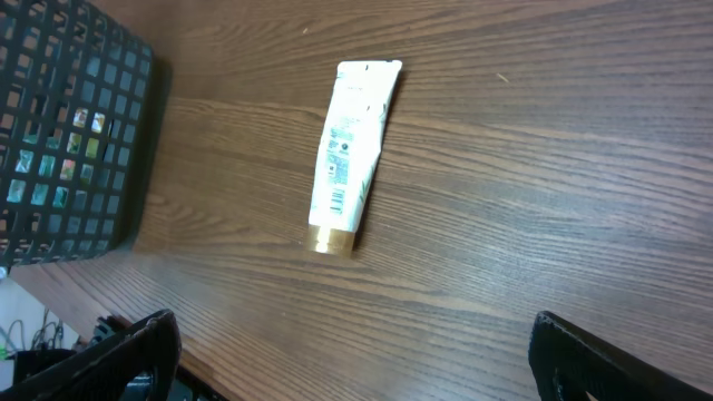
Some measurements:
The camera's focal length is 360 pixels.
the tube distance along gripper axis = 294 mm
